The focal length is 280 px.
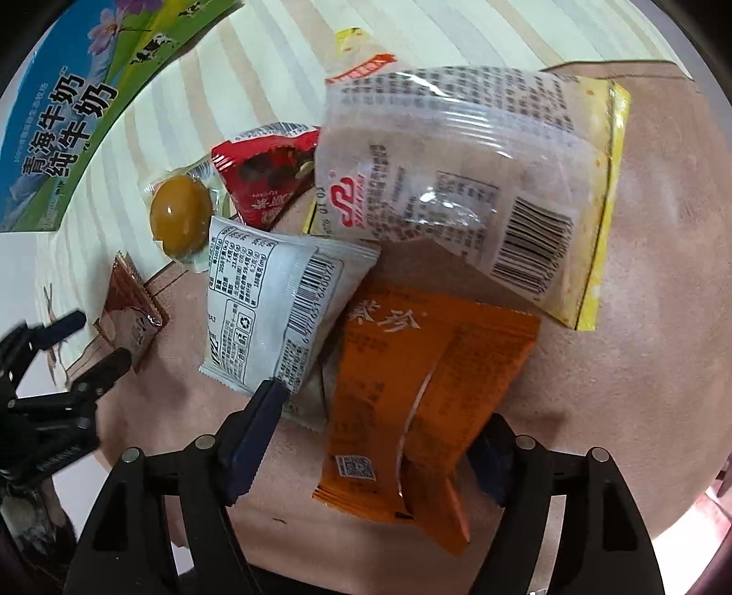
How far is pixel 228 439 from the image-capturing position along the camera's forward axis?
0.070 metres

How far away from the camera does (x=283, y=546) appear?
0.534ft

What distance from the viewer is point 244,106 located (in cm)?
9.8

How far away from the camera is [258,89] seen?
0.309 feet

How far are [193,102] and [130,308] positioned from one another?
0.415ft

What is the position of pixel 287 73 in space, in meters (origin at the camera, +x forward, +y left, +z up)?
(0.090, 0.033, 0.105)

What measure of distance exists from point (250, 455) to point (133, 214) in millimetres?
156

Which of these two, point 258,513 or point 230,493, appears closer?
point 230,493

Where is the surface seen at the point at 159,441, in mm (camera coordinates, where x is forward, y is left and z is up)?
(178, 175, -113)

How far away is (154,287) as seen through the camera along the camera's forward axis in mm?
143

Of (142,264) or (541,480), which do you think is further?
(142,264)

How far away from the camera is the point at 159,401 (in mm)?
166

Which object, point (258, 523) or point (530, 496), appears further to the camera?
point (258, 523)

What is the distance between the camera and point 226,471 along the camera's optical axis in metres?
0.062

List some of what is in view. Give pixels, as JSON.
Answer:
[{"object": "orange packet", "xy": [412, 389]}, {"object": "sealed brown egg", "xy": [181, 215]}, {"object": "white packet", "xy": [279, 302]}, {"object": "striped cloth", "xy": [238, 69]}, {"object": "red packet", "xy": [270, 174]}]

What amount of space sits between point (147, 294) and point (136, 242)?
34 mm

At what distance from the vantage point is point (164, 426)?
171mm

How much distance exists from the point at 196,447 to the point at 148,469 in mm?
20
